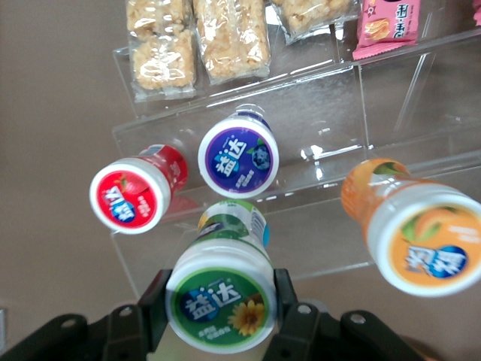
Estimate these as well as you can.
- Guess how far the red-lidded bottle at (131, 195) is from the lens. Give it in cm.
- 20.7 centimetres
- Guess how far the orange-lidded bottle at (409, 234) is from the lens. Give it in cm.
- 13.5 centimetres
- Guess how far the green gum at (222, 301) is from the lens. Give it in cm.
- 13.2 centimetres
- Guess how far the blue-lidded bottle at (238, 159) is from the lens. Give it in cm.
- 19.4 centimetres
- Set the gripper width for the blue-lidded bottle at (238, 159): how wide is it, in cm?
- 5.6 centimetres
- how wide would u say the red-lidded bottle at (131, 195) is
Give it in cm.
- 5.3 centimetres
